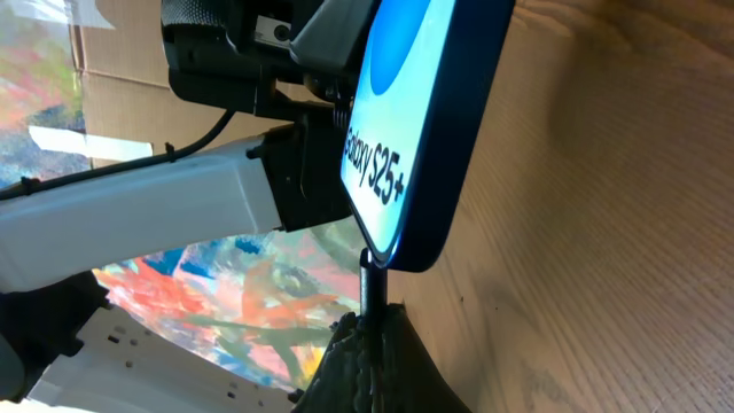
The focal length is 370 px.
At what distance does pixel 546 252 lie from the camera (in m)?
0.268

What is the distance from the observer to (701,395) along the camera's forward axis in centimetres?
16.0

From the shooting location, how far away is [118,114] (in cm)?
72.1

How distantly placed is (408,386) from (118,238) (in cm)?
22.4

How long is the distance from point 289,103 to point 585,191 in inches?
7.77

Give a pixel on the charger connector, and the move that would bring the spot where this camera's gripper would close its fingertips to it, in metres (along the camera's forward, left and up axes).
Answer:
[371,287], offset (-0.005, -0.002, 0.015)

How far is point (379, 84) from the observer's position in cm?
8.3

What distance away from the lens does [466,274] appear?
37.8 centimetres

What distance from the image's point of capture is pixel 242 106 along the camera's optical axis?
0.215 metres

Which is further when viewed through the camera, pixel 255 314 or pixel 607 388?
pixel 255 314

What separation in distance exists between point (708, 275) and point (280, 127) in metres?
0.227

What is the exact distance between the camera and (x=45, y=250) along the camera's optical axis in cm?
21.9

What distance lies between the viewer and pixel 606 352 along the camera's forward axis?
20.7cm

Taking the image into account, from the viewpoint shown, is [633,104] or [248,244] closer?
[633,104]

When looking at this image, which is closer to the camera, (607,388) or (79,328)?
(607,388)

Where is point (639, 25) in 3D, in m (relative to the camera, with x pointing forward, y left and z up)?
(0.221, -0.165, 0.107)

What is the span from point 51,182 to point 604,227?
33.0 centimetres

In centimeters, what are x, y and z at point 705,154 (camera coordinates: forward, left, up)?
(17.4, -16.1, 2.4)
